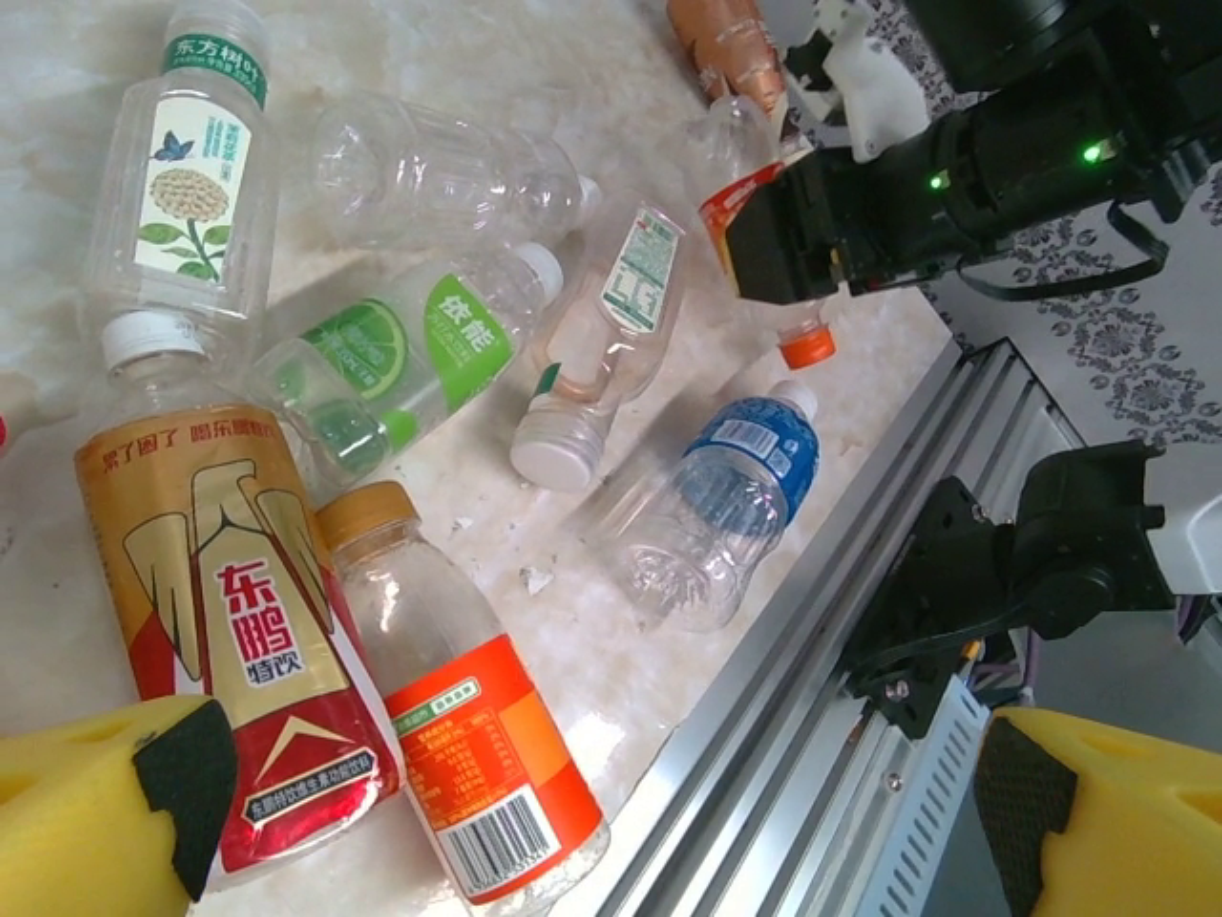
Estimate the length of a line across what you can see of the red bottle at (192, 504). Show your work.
Physical span: about 17.9 cm
Edges: (125, 316), (312, 841)
Span in pixels = sqrt((312 - 125)^2 + (841 - 316)^2) = 557 px
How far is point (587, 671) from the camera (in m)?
0.349
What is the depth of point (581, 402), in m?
0.351
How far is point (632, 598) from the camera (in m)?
0.375
